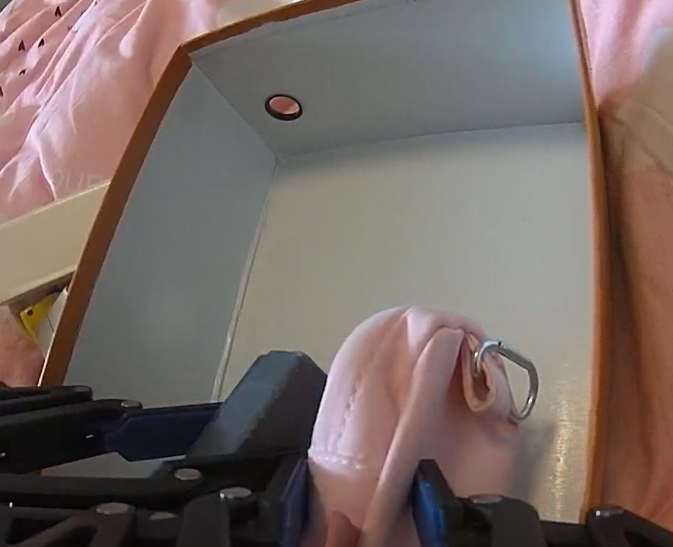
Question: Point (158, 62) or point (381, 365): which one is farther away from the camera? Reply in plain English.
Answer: Point (158, 62), I'd say.

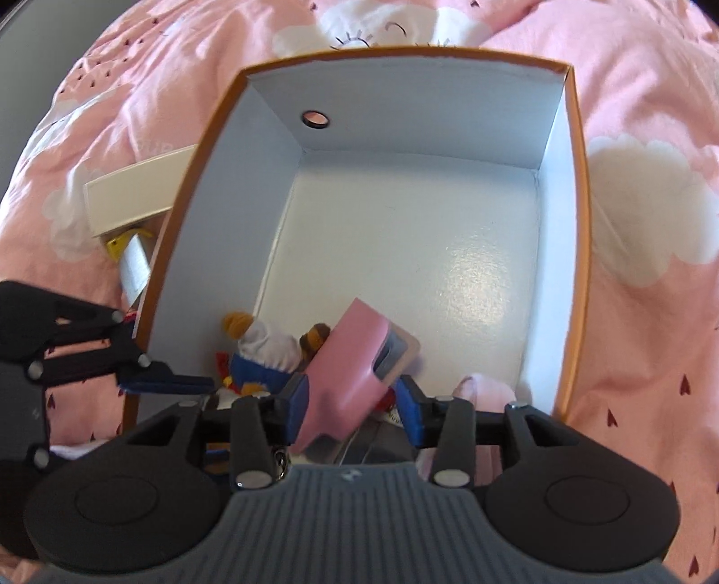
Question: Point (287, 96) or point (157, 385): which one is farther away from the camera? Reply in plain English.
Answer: Point (287, 96), I'd say.

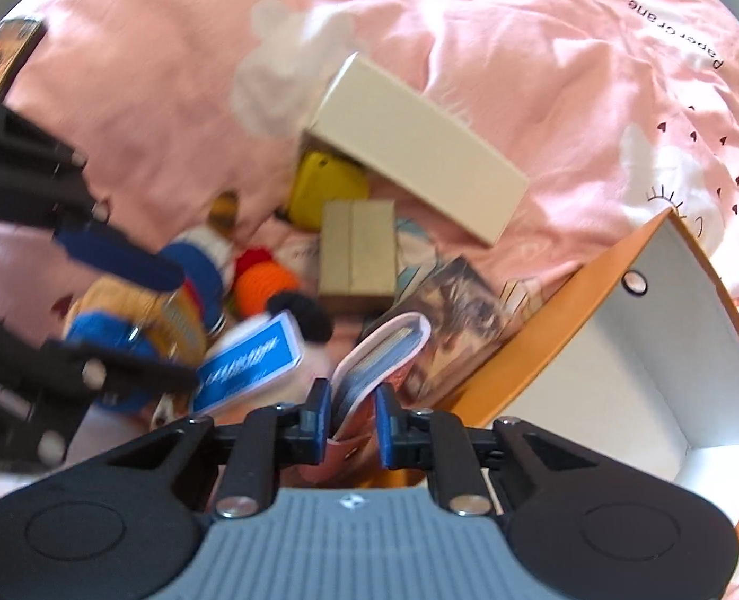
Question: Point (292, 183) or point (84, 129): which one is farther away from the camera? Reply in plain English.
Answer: Point (292, 183), I'd say.

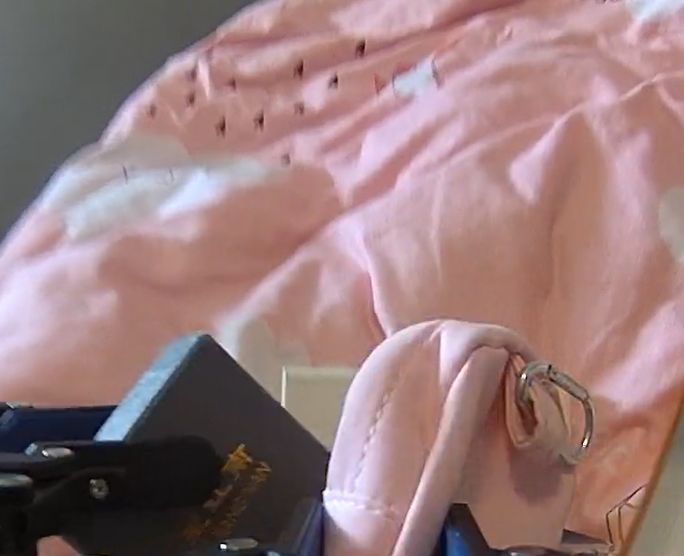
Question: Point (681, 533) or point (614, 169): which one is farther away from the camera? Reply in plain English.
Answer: Point (614, 169), I'd say.

